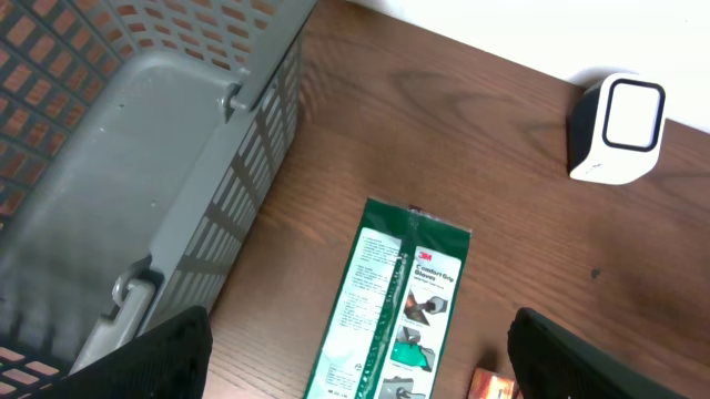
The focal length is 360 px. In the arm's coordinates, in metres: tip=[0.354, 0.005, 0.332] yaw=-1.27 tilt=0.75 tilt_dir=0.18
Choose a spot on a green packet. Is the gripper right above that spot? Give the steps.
Green packet: at (378, 359)
Spot straight below the gripper: (323, 310)
Gap right in the picture: about 0.064 m
Gap up in the picture: about -0.052 m
Picture right, in the arm's axes = (cos(yaw), sin(yaw)) = (cos(-1.27), sin(-1.27)) = (0.296, -0.955)
Picture up, in the arm's axes = (-sin(yaw), cos(yaw)) = (0.955, 0.296)
Move = gap right * picture right + gap up * picture up = 0.064 * (0.296, -0.955) + (-0.052) * (0.955, 0.296) = (-0.031, -0.077) m
New position = tip + move = (0.354, 0.005) + (-0.031, -0.077) = (0.323, -0.072) m
Distance to move = sqrt((-0.031)^2 + (-0.077)^2) = 0.083 m
Lined up (within 0.02 m)? 0.083 >= 0.02, so no
